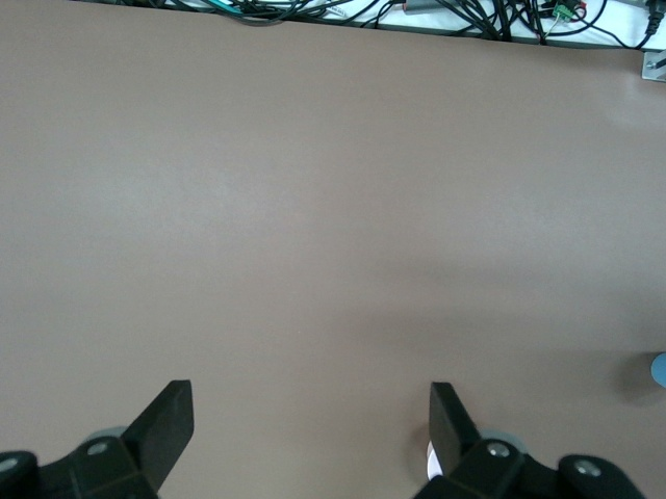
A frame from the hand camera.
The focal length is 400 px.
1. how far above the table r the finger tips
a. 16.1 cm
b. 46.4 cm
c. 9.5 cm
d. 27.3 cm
b.
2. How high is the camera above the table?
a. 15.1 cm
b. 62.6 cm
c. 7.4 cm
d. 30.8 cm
b.
